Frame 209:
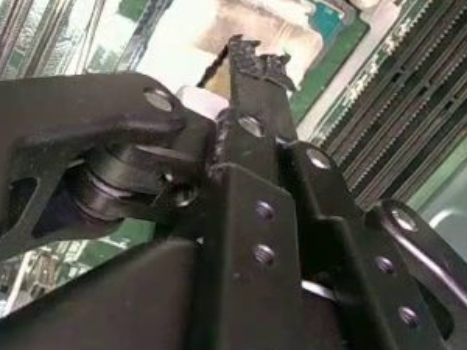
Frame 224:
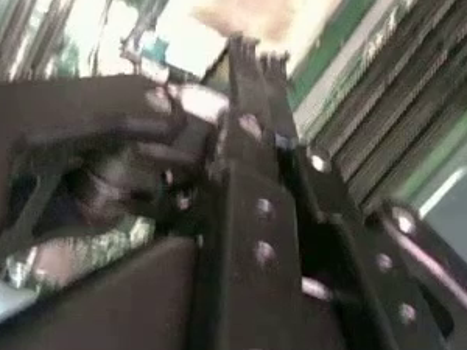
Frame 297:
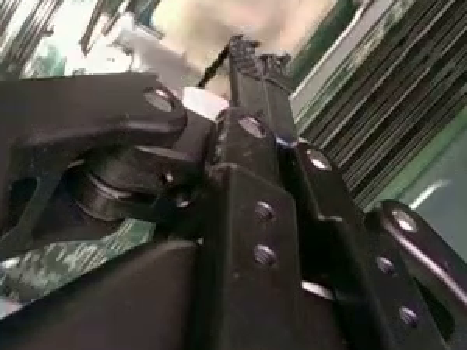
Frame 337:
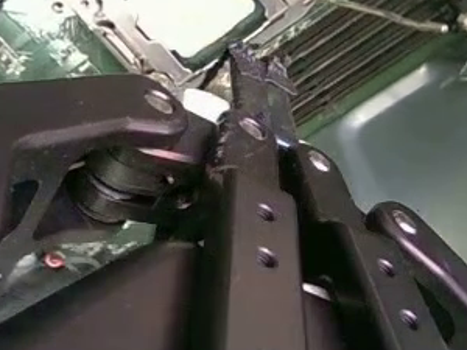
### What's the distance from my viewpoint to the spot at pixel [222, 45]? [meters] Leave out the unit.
0.258

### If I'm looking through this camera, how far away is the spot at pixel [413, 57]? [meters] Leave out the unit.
0.274

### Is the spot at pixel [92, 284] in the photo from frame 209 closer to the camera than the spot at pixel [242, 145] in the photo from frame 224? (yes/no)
yes

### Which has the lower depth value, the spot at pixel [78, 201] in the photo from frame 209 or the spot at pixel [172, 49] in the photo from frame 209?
spot at pixel [78, 201] in the photo from frame 209

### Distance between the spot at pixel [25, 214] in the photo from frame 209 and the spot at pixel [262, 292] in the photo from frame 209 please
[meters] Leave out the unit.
0.040

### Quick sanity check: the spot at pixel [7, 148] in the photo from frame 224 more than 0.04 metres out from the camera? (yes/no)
yes

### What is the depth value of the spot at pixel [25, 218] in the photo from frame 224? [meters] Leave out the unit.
0.095

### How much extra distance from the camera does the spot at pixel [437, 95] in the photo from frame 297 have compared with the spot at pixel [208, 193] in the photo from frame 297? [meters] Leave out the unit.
0.102

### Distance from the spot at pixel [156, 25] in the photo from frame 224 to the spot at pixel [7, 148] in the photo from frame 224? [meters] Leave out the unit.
0.101

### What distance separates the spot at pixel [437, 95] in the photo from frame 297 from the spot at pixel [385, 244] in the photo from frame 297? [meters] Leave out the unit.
0.113

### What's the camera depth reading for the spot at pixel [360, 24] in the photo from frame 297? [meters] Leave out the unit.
0.183

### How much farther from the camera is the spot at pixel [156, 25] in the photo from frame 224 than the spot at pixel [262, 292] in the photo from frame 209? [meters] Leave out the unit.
0.096

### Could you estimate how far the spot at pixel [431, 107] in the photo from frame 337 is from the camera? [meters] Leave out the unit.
0.263

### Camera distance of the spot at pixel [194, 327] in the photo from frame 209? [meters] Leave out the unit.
0.073

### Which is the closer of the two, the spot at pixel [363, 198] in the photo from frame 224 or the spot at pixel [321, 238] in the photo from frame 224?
spot at pixel [321, 238] in the photo from frame 224

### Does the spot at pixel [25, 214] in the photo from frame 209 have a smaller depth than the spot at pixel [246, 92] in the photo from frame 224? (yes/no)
yes

